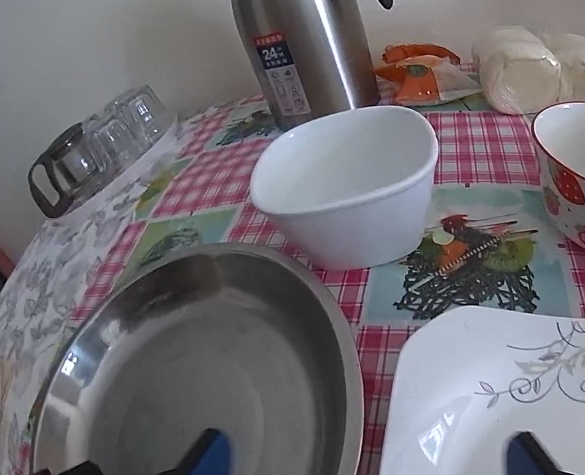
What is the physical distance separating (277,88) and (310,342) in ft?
0.94

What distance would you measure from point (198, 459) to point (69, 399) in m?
0.20

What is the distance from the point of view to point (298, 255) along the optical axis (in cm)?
25.8

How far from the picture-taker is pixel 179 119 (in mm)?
641

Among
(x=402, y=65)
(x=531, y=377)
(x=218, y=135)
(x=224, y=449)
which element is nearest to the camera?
(x=224, y=449)

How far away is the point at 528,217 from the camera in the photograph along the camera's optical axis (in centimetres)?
21.1

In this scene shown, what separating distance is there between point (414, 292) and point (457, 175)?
0.378ft

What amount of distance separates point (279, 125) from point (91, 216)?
29.1 cm

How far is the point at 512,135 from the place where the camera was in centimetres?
27.8

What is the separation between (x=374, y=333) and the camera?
0.19m

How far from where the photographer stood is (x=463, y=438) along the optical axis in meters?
0.13

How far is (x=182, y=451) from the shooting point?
180 mm

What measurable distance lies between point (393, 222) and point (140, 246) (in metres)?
0.26

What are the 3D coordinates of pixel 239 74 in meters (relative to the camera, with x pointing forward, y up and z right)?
(0.579, 0.272, -0.096)

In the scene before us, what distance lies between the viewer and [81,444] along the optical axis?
20.5 cm

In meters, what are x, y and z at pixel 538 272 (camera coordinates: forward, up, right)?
(0.179, -0.014, 0.138)

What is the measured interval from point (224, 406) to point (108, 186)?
16.63 inches

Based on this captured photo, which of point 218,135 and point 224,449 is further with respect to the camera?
point 218,135

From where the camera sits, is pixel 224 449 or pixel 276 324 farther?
pixel 276 324

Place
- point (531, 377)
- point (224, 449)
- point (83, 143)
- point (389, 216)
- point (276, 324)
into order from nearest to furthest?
point (224, 449)
point (531, 377)
point (389, 216)
point (276, 324)
point (83, 143)

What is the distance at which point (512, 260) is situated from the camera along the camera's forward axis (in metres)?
0.19

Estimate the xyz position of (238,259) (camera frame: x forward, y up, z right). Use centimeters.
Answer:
(23.5, -1.3, -3.4)

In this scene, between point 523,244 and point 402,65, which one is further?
point 402,65
